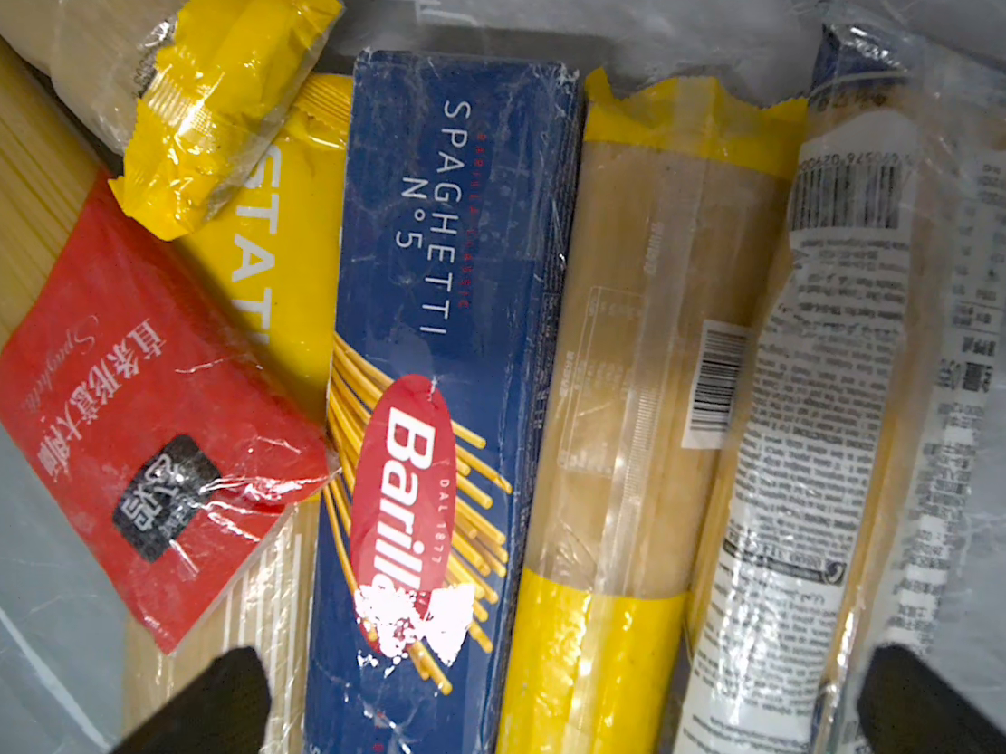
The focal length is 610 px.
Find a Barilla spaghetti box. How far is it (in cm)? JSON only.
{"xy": [443, 369], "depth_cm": 19.0}
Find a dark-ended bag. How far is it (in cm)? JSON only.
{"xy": [857, 369], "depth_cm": 17.1}
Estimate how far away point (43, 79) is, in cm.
22.3
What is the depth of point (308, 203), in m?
0.206
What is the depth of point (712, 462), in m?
0.192
